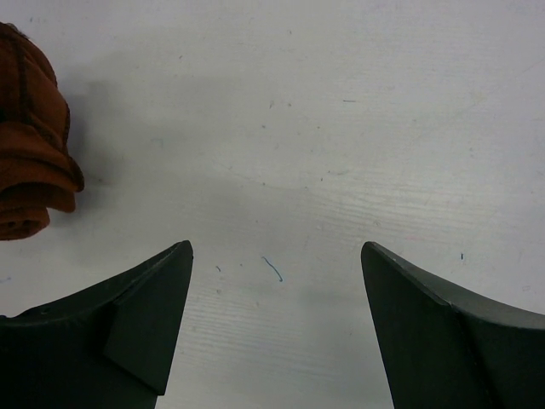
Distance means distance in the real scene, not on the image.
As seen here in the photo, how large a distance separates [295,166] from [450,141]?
0.380 ft

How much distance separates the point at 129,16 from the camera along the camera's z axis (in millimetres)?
322

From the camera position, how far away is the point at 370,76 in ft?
0.863

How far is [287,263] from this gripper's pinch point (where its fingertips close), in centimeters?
11.0

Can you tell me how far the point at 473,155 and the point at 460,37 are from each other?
93mm

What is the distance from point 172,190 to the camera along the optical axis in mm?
287

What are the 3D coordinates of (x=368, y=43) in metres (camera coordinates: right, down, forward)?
(0.071, -0.133, 0.267)

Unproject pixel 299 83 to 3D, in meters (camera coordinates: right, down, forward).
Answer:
(0.016, -0.104, 0.275)

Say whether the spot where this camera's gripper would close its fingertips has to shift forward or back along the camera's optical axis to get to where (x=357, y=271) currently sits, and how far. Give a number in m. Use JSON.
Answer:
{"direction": "forward", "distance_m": 0.096}

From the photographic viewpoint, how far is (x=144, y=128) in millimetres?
301

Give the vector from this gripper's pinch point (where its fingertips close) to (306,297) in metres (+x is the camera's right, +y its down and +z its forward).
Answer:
(0.022, 0.048, 0.101)

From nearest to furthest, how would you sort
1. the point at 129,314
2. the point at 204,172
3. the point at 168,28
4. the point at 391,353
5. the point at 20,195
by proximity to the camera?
the point at 129,314, the point at 391,353, the point at 20,195, the point at 204,172, the point at 168,28

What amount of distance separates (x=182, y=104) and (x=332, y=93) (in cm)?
13.1

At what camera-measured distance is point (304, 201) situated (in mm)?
261

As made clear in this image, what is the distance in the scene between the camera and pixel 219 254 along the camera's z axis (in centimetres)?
27.0

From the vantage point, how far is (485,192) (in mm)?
234

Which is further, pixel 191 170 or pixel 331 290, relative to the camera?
pixel 191 170

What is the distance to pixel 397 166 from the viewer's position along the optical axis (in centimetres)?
24.9

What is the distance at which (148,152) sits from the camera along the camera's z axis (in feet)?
0.973

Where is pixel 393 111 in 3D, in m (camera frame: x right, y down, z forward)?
(0.088, -0.076, 0.255)

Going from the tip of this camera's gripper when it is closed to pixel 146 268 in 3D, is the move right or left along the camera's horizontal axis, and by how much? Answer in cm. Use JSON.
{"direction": "left", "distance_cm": 4.2}

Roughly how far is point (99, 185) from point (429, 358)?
0.998 ft

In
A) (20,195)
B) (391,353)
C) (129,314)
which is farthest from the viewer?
(20,195)

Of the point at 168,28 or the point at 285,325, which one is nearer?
the point at 285,325

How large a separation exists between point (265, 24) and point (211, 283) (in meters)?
0.225
